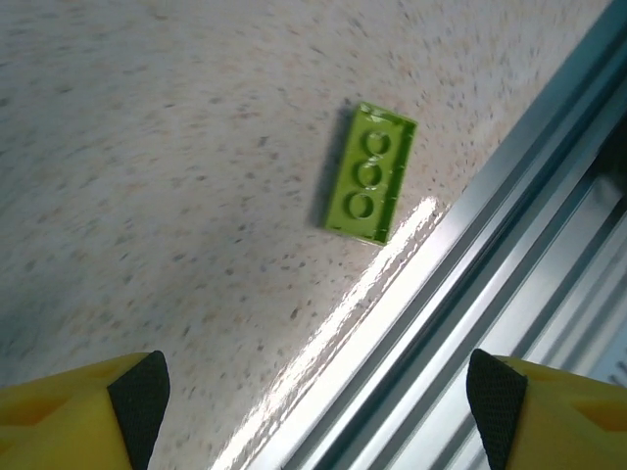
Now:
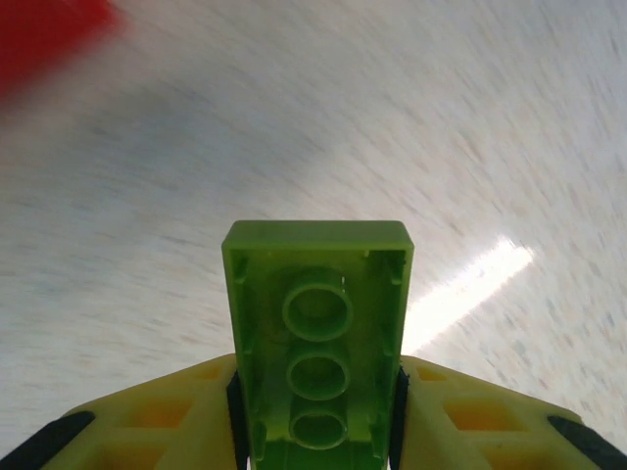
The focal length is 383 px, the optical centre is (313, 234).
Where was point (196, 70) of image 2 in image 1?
out of view
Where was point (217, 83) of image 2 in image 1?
out of view
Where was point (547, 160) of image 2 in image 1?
out of view
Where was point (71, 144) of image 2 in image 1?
out of view
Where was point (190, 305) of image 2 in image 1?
out of view
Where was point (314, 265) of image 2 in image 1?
moved
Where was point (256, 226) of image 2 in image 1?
moved
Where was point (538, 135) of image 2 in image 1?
out of view
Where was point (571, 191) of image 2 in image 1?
out of view
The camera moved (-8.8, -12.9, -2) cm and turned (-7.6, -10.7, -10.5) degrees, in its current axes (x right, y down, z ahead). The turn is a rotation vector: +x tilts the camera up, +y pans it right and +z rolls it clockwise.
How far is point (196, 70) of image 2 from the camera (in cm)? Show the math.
In image 1: out of view, so can't triangulate
Depth by eye ≈ 17.3 cm
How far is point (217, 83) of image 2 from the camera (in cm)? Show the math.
In image 1: out of view, so can't triangulate
Depth by eye ≈ 17.4 cm
